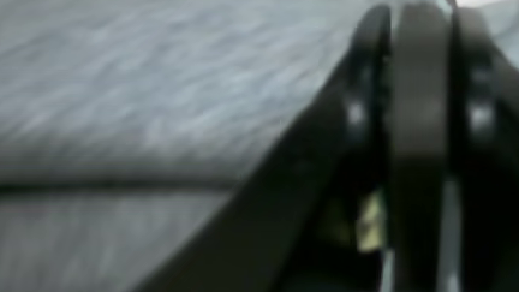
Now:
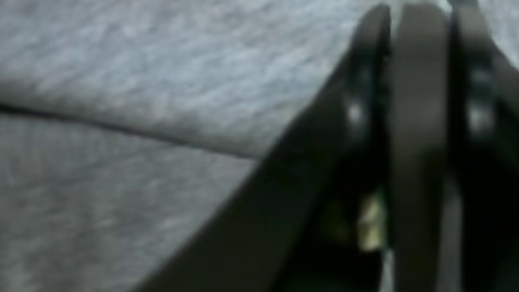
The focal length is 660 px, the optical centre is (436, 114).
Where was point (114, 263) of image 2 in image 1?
out of view
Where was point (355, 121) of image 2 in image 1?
on the gripper
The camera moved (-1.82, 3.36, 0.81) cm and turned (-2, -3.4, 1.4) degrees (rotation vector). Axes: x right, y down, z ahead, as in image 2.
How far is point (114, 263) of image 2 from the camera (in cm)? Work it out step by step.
Match in image 1: out of view, so can't triangulate
Estimated depth ≈ 17.5 cm
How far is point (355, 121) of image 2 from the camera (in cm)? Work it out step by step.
Match in image 1: it moves with the camera, so can't triangulate
Estimated depth ≈ 8.9 cm
